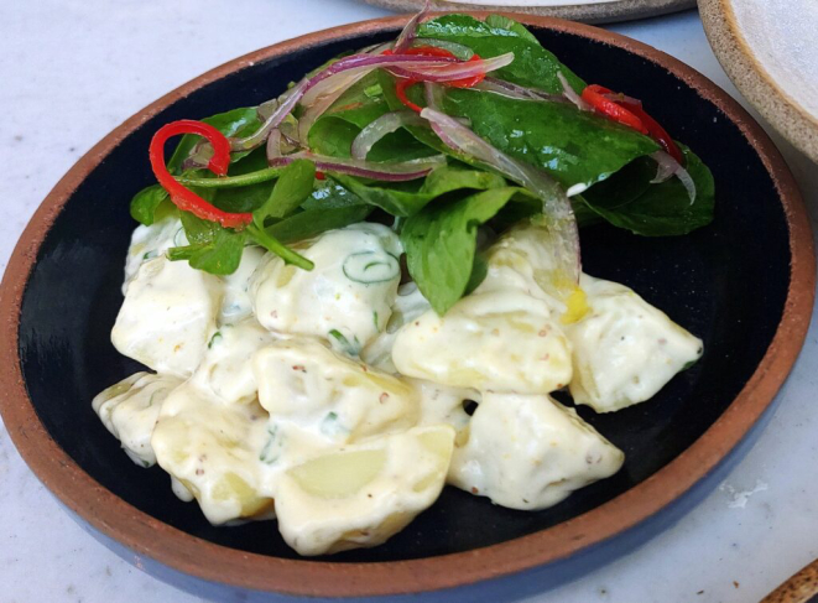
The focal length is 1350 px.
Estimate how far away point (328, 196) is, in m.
0.301
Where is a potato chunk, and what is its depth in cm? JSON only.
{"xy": [363, 490], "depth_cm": 26.7}
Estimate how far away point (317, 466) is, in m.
0.274
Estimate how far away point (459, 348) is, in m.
0.276
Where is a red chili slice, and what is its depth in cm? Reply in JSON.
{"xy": [213, 165], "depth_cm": 30.8}
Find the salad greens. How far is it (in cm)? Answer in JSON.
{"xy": [442, 193], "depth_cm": 28.4}
